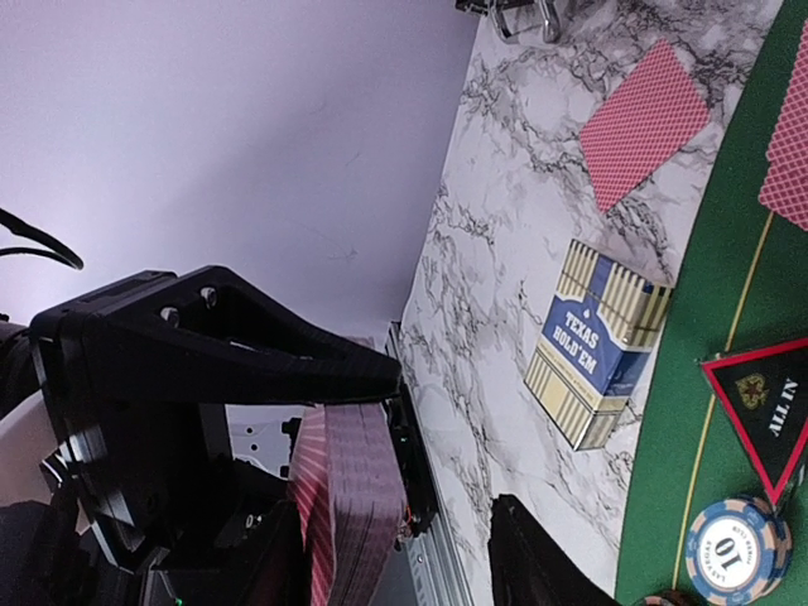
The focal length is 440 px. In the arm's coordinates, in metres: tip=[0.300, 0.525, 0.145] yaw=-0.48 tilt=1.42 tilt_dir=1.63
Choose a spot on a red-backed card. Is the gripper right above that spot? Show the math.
Red-backed card: at (654, 112)
Going straight down, the gripper lands at: (718, 481)
Offset right in the picture ≈ 0.042 m (as if seen from straight overhead; perspective puts the point's pixel left of the landing spot)
Offset up in the picture ≈ 0.168 m
Picture right, in the arm's axes = (cos(yaw), sin(yaw)) = (cos(-0.48), sin(-0.48)) = (0.887, -0.462)
Picture up, in the arm's axes = (-sin(yaw), cos(yaw)) = (0.462, 0.887)
Move = offset right × picture right + offset up × picture up = 0.042 × (0.887, -0.462) + 0.168 × (0.462, 0.887) = (0.115, 0.130) m
Target = tip + move = (0.300, 0.525) + (0.115, 0.130) = (0.415, 0.655) m
Distance to move = √(0.115² + 0.130²) = 0.174 m
Lined up (within 0.02 m)? 0.174 ≥ 0.02, so no
